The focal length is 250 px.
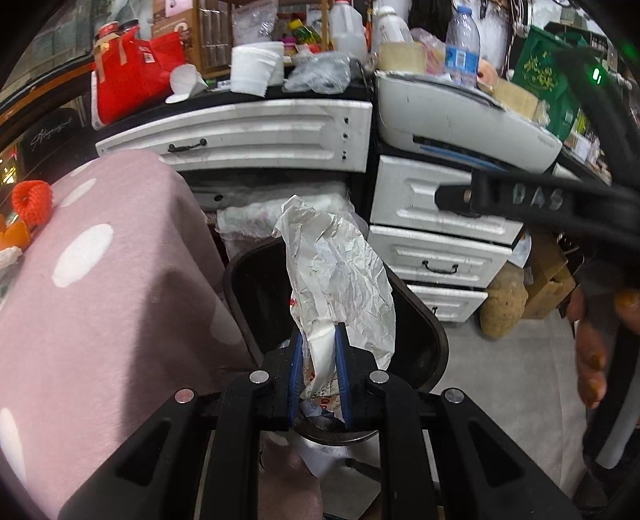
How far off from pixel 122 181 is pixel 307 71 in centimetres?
32.7

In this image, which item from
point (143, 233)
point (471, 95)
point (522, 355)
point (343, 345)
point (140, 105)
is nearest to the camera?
point (343, 345)

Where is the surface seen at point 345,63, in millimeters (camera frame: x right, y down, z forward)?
(39, -332, 293)

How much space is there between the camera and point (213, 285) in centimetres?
28.8

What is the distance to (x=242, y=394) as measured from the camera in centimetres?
6.6

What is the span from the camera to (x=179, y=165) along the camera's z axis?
487 mm

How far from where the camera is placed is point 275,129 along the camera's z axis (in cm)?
41.5

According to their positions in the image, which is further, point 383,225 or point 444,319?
point 444,319

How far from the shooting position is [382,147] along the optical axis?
442 millimetres

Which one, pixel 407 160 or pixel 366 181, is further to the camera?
pixel 366 181

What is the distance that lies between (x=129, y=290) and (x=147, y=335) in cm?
3.1

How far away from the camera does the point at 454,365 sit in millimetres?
743

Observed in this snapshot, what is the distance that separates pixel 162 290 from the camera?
0.11 metres

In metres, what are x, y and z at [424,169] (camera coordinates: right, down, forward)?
(0.211, -0.203, 0.442)

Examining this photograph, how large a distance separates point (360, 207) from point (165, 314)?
51.8 cm

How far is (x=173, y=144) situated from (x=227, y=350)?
508 millimetres

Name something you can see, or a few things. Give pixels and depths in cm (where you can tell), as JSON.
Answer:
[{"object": "dark trash bin", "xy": [426, 324], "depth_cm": 28.2}, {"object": "crumpled white paper wrapper", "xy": [340, 280], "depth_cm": 15.9}, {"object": "pink dotted table", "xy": [100, 300]}, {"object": "orange net", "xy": [31, 199]}]

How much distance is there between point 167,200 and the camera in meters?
0.16
